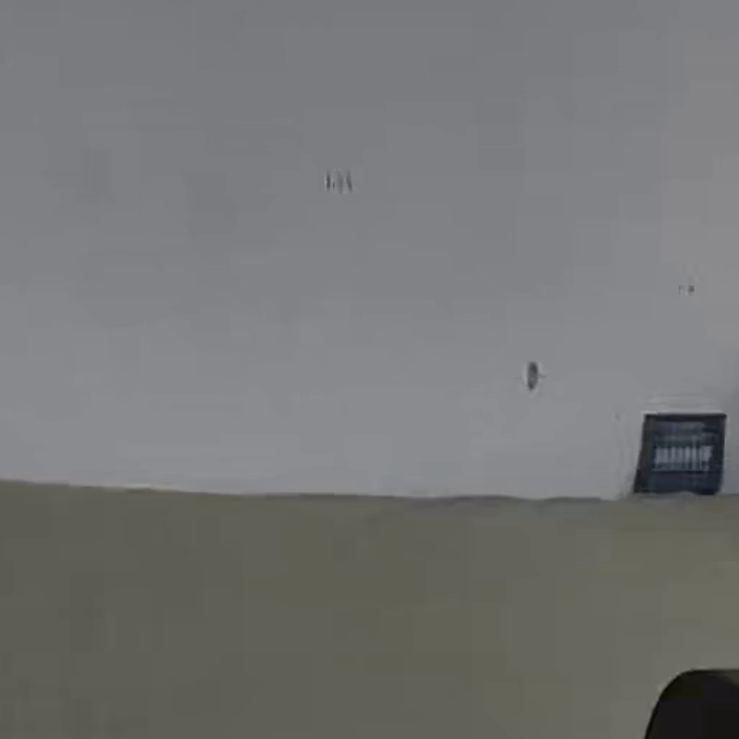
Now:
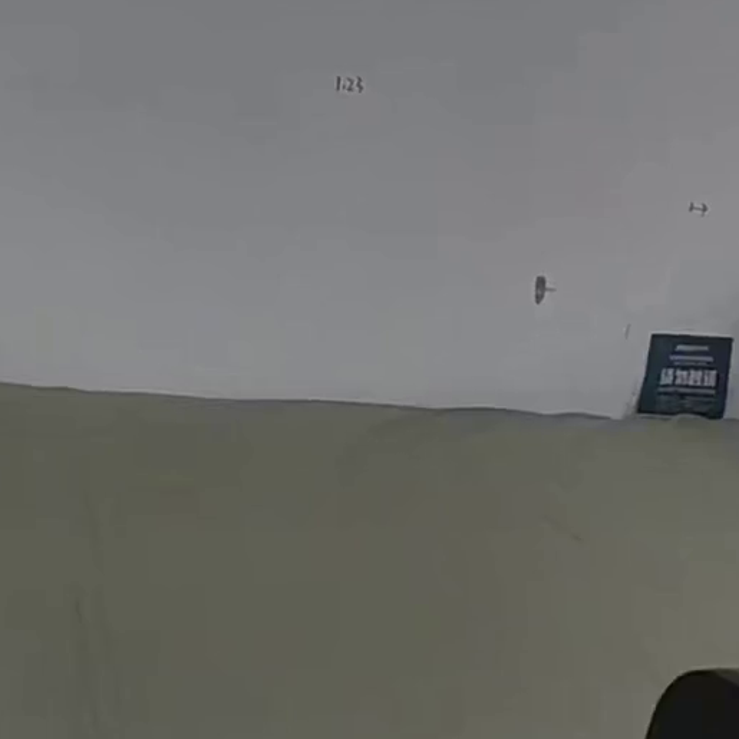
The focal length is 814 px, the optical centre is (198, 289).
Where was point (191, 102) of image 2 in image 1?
[184, 201]
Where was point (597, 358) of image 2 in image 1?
[591, 441]
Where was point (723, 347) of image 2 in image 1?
[717, 424]
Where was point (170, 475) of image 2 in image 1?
[168, 565]
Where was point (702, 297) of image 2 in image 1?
[692, 375]
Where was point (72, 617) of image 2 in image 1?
[72, 700]
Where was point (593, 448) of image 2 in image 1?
[588, 526]
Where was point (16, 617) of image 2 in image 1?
[17, 700]
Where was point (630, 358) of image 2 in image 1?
[624, 439]
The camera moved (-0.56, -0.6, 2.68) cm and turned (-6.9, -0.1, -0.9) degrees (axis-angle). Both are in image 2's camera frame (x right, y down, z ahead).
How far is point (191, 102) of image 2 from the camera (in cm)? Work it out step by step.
In image 1: (184, 201)
Lens distortion: small
Without the rotation = (184, 201) rotated by (6.9, 0.1, 0.9) degrees = (187, 100)
Disparity in x = 187 - 191 = -4 px, too small to triangulate
Estimated depth ≈ 114.4 cm
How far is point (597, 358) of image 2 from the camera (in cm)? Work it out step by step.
In image 1: (591, 441)
Lens distortion: too large to triangulate
Estimated depth ≈ 122.6 cm
